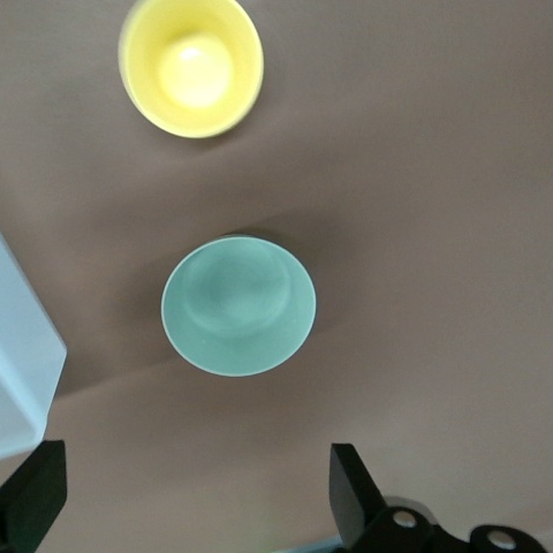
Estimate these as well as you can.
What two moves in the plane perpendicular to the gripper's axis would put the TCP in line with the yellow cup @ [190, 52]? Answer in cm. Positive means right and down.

-1.5, -20.1

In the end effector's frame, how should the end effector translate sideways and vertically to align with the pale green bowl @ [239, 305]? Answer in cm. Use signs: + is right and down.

1.9, -2.2

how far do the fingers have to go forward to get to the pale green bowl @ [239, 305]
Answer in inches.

8.8

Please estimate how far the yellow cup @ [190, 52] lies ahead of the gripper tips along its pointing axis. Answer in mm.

145

